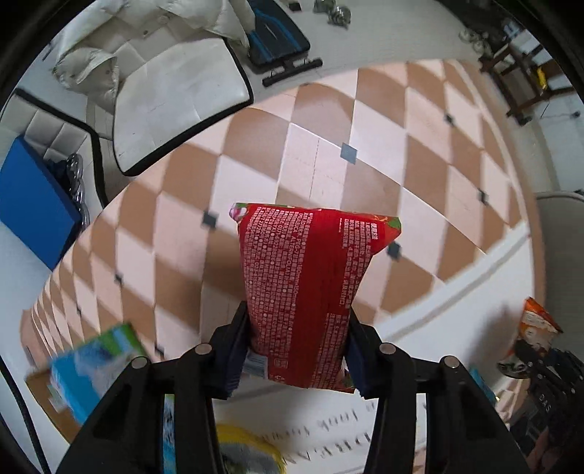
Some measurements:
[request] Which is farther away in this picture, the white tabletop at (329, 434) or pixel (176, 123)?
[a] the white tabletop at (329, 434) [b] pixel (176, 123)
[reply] b
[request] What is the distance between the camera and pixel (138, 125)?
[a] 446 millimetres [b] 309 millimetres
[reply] a
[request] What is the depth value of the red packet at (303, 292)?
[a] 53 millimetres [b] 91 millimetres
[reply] b
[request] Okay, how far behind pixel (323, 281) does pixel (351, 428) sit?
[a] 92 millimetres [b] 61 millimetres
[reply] a
